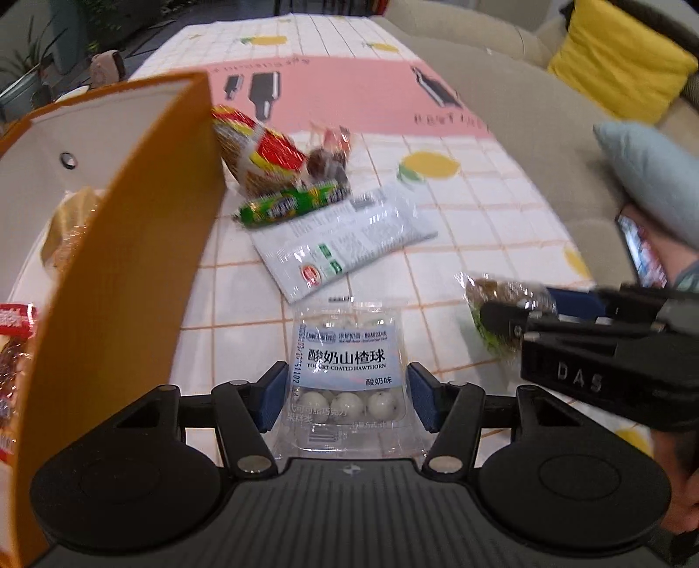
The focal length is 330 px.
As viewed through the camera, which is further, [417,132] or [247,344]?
[417,132]

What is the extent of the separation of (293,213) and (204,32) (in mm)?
776

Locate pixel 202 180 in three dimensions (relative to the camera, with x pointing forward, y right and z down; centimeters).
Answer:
(20.5, -10.6, -8.0)

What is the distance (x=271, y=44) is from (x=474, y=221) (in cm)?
55.5

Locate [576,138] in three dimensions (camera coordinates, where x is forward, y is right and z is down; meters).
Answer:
(0.445, 0.413, -0.284)

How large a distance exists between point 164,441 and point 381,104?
43.9cm

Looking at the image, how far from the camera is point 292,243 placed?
23.1cm

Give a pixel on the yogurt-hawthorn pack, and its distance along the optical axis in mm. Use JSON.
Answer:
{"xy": [347, 372], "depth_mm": 146}

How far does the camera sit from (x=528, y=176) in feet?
1.149

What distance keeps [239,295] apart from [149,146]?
119 mm

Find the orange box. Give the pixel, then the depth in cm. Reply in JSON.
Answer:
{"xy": [130, 279], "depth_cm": 13.0}

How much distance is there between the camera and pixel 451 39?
0.711 metres

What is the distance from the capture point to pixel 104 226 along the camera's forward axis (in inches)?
4.12

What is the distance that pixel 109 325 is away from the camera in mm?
113

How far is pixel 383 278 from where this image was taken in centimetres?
23.8

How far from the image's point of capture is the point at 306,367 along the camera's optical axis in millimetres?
147

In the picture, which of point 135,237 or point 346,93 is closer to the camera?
point 135,237

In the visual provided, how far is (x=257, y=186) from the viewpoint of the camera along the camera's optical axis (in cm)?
23.3

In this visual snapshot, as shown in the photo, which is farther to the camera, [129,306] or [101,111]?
[101,111]
